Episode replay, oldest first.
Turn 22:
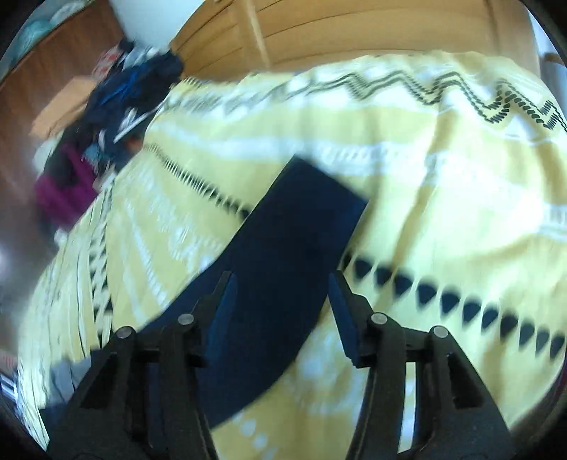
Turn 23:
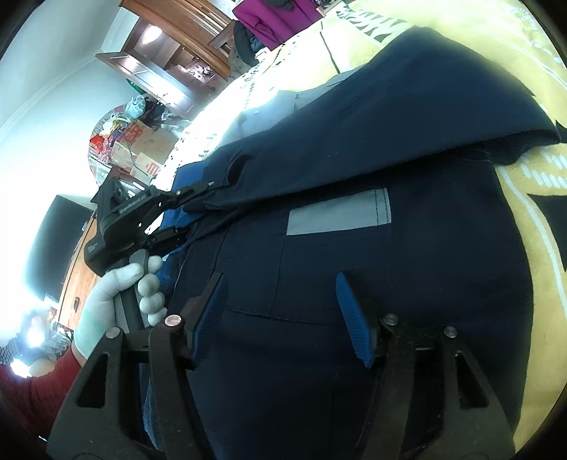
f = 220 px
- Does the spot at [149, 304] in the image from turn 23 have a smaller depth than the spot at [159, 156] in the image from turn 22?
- yes
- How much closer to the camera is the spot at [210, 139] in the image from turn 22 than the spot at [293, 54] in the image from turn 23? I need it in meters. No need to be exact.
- 0.06 m
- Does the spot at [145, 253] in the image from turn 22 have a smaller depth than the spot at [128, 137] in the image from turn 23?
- yes
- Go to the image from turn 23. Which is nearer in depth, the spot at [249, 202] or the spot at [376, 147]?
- the spot at [376, 147]
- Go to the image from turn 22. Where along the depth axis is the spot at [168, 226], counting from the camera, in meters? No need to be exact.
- 0.37 m
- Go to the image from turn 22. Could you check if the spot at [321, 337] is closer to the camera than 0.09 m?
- no
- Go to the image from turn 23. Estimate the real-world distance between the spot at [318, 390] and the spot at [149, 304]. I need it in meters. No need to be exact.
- 0.18 m
